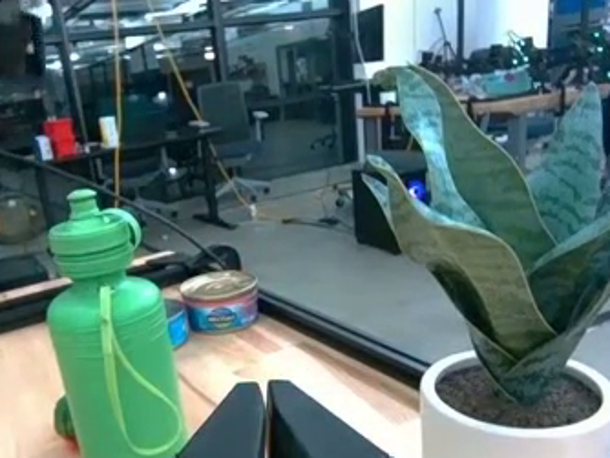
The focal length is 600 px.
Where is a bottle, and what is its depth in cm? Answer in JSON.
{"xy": [105, 316], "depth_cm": 33.6}
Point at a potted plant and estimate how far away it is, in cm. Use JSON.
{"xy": [532, 243], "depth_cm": 26.0}
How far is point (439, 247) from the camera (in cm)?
23.4
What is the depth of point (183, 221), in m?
5.337
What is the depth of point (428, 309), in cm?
284.6
